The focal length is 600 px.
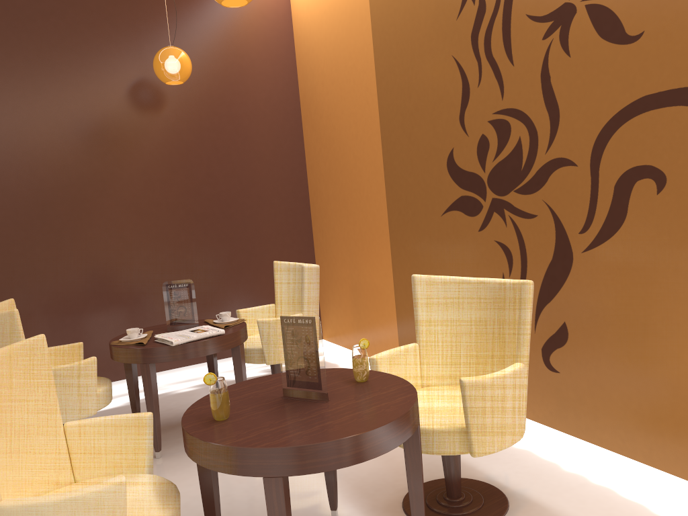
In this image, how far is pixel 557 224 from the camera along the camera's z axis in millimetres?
3008

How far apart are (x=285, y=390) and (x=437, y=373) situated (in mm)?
968

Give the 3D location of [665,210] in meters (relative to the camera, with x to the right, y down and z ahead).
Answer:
(1.33, -0.20, 2.47)

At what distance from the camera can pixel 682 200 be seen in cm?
240

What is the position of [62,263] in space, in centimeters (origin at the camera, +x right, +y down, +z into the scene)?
(-229, 5, 485)

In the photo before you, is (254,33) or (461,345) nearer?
(461,345)

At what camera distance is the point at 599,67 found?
2676 millimetres

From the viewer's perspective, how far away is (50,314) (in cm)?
481

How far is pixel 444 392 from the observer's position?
2.84 metres

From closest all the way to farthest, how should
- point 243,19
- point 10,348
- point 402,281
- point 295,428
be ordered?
point 295,428
point 10,348
point 402,281
point 243,19

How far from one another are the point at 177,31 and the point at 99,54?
28.1 inches

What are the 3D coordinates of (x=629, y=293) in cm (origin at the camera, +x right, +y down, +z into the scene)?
(128, 16, 267)

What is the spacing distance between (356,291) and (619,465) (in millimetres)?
2680

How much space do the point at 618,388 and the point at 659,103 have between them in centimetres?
129

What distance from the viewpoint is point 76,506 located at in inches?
63.7

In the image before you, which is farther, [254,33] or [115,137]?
[254,33]

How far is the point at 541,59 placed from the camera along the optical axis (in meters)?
2.98

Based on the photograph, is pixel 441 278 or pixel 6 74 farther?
pixel 6 74

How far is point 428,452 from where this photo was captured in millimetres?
2436

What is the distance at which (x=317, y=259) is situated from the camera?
590 cm

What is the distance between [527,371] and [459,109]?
1.77 metres

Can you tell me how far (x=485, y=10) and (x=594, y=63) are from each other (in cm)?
86

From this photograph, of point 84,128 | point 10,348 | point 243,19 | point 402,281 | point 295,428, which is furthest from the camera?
point 243,19
